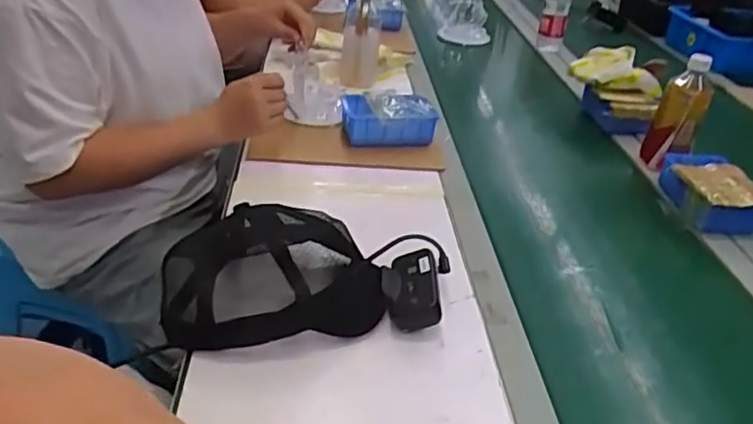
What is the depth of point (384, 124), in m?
0.987
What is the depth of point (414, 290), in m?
0.655
